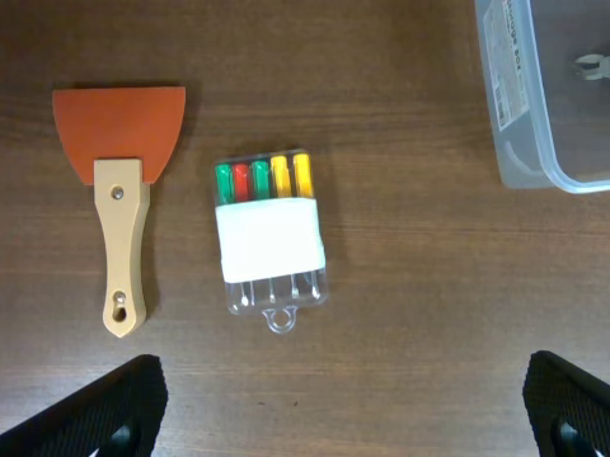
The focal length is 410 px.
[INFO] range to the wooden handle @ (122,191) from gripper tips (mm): 267
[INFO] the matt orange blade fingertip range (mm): 286
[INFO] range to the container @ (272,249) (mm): 282
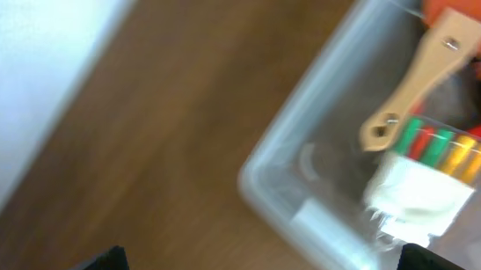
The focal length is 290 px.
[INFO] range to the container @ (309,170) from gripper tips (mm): 204
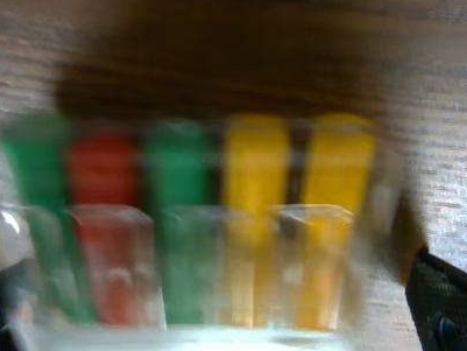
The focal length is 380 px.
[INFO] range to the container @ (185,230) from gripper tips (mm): 37
